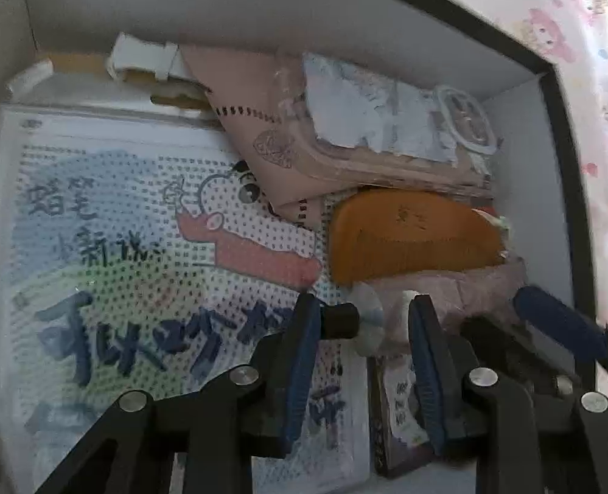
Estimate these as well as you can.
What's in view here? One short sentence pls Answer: An open dark-rimmed box holding a dotted cartoon sheet with handwriting, a brown comb, a pinkish-brown pouch and some packets, with black gripper fingers in front.
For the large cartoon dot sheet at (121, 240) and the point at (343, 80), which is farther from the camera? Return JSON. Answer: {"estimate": "point at (343, 80)"}
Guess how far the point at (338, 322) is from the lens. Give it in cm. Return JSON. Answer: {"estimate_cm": 13.8}
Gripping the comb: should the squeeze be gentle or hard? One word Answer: Gentle
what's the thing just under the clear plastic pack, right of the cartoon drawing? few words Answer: a brown wooden-looking comb
